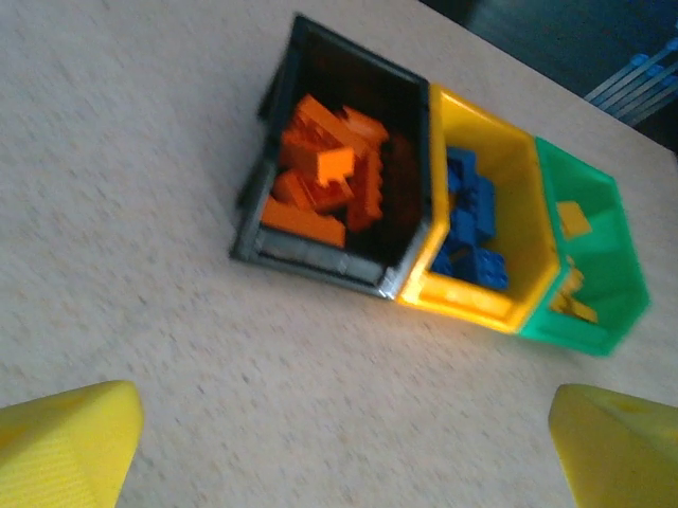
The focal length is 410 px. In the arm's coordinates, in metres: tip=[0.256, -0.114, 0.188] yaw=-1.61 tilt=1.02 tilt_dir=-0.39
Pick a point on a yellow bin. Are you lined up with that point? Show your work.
Yellow bin: at (466, 307)
Going straight down, the gripper lands at: (194, 434)
Gap right in the image ≈ 0.182 m
Gap up in the image ≈ 0.095 m
Image right, in the arm's axes = (cos(yaw), sin(yaw)) = (cos(-1.61), sin(-1.61)) = (-0.039, -0.999)
Image up, in the arm's axes = (-sin(yaw), cos(yaw)) = (0.999, -0.039)
Move = gap right × image right + gap up × image up = 0.182 × (-0.039, -0.999) + 0.095 × (0.999, -0.039) = (0.088, -0.186) m
Goal = tip + move = (0.256, -0.114) + (0.088, -0.186) = (0.344, -0.300) m
Distance to move = √(0.088² + (-0.186)²) = 0.206 m
Lined up (within 0.02 m)? 0.206 ≥ 0.02, so no
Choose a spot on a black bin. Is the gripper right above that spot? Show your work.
Black bin: at (313, 259)
Going straight down, the gripper lands at: (194, 434)
Gap right in the image ≈ 0.052 m
Gap up in the image ≈ 0.107 m
Image right, in the arm's axes = (cos(yaw), sin(yaw)) = (cos(-1.61), sin(-1.61)) = (-0.039, -0.999)
Image up, in the arm's axes = (-sin(yaw), cos(yaw)) = (0.999, -0.039)
Move = gap right × image right + gap up × image up = 0.052 × (-0.039, -0.999) + 0.107 × (0.999, -0.039) = (0.105, -0.056) m
Goal = tip + move = (0.256, -0.114) + (0.105, -0.056) = (0.361, -0.170) m
Distance to move = √(0.105² + (-0.056)²) = 0.119 m
Lined up (within 0.02 m)? 0.119 ≥ 0.02, so no
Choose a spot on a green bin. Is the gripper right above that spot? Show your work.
Green bin: at (577, 333)
Going straight down, the gripper lands at: (194, 434)
Gap right in the image ≈ 0.308 m
Gap up in the image ≈ 0.089 m
Image right, in the arm's axes = (cos(yaw), sin(yaw)) = (cos(-1.61), sin(-1.61)) = (-0.039, -0.999)
Image up, in the arm's axes = (-sin(yaw), cos(yaw)) = (0.999, -0.039)
Move = gap right × image right + gap up × image up = 0.308 × (-0.039, -0.999) + 0.089 × (0.999, -0.039) = (0.077, -0.311) m
Goal = tip + move = (0.256, -0.114) + (0.077, -0.311) = (0.333, -0.425) m
Distance to move = √(0.077² + (-0.311)²) = 0.320 m
Lined up (within 0.02 m)? 0.320 ≥ 0.02, so no
